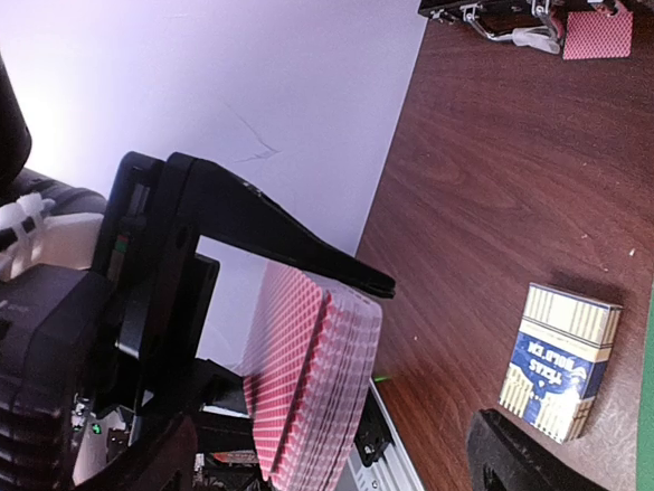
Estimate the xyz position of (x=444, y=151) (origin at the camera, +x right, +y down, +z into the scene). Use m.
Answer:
(0.125, -0.099, 0.381)

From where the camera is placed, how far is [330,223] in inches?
23.38

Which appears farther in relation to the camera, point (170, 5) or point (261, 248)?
point (170, 5)

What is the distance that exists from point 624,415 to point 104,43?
2.145 feet

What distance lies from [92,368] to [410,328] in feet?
1.111

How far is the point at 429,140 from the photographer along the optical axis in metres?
0.411

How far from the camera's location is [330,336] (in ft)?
0.302

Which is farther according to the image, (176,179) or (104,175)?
(104,175)

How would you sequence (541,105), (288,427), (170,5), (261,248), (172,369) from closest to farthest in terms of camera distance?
(288,427) < (261,248) < (172,369) < (541,105) < (170,5)

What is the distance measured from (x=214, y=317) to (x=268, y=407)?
54.7 centimetres

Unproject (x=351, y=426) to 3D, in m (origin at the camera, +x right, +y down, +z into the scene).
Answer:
(0.007, 0.048, 0.093)

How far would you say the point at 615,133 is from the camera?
19.0cm

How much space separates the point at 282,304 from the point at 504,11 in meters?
0.320

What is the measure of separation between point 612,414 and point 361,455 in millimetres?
331

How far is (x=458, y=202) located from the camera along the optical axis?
1.150ft

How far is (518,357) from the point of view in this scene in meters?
0.232

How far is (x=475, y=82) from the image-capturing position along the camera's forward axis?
33.6 centimetres

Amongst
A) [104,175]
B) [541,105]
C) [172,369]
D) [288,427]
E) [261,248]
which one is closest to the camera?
[288,427]

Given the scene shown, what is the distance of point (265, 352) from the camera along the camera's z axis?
136 millimetres

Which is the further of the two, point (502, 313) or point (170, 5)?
point (170, 5)

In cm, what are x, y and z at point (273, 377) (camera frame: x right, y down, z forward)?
(-1.7, 4.3, 11.8)

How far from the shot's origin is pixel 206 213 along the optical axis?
114 millimetres

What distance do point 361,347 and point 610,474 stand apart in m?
0.209
